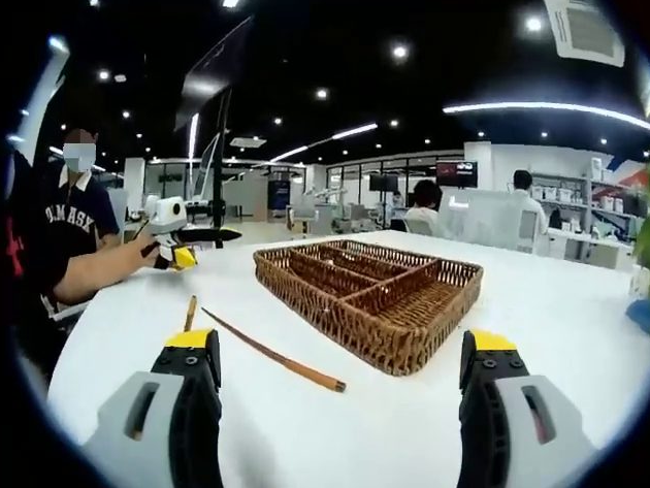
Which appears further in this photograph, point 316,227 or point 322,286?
point 316,227

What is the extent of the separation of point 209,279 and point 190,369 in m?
0.38

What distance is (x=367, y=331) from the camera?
0.18 meters

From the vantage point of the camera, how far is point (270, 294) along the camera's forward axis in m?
0.35

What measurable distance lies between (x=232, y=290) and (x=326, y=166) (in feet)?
17.53

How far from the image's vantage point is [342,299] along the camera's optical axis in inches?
8.84

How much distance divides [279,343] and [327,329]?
5.7 cm

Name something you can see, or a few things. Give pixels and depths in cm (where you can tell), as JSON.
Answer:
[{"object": "broad white counter", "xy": [574, 305]}, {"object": "brown wicker tray", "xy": [369, 290], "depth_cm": 24.8}]

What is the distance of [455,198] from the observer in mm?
917

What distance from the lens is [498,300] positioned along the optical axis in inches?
10.85

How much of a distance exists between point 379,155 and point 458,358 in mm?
5496

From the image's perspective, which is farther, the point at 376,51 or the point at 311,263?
the point at 376,51

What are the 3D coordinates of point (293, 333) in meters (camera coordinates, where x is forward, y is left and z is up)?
(0.243, 0.038, -0.107)

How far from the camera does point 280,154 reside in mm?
5054

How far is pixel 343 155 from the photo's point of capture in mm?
5157

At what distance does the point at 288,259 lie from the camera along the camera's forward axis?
1.495 feet

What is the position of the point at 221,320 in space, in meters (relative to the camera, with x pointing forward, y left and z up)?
(0.249, 0.136, -0.100)

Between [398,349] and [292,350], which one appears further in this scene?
[292,350]
